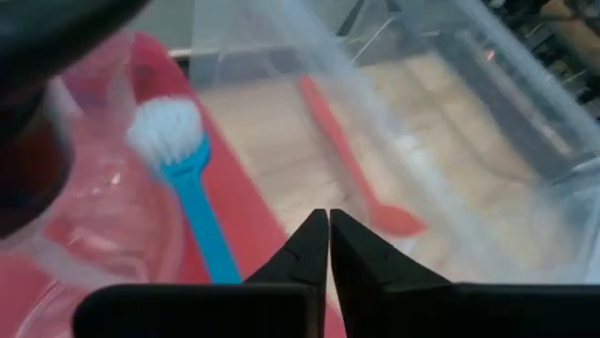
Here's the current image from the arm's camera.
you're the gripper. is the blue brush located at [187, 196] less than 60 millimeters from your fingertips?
no

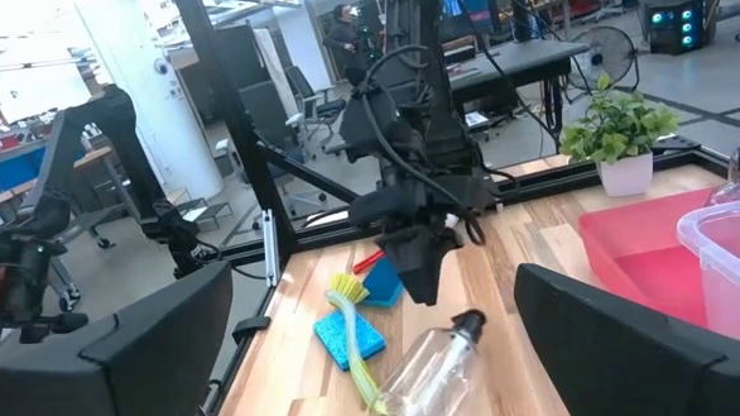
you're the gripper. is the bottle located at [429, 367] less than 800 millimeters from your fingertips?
yes

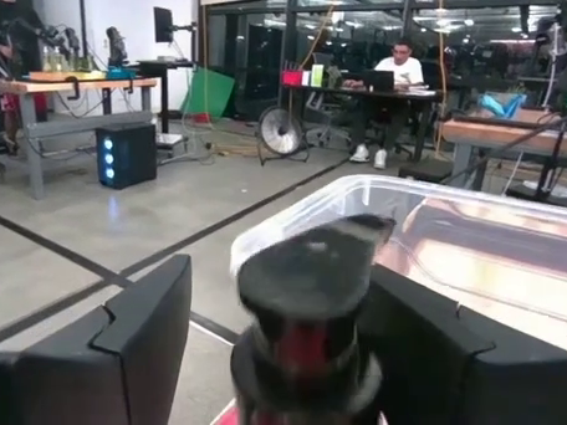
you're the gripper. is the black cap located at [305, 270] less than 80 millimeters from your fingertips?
yes

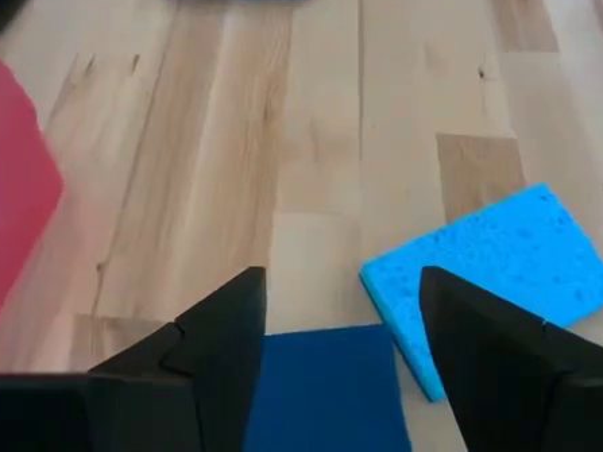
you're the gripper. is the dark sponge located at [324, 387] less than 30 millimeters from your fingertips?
no

